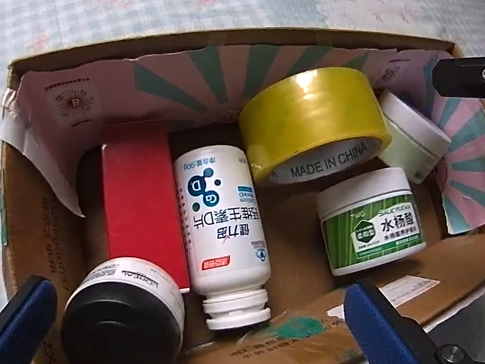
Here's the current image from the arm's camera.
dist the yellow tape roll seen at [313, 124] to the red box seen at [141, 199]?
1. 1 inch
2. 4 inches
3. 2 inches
2.
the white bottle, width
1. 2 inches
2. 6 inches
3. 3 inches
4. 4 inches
1.
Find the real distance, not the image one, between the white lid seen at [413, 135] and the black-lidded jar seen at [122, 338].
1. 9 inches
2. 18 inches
1.
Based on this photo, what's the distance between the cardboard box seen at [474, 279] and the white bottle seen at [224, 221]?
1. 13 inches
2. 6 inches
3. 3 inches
2.
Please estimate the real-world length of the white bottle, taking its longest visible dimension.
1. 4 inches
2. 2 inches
1.
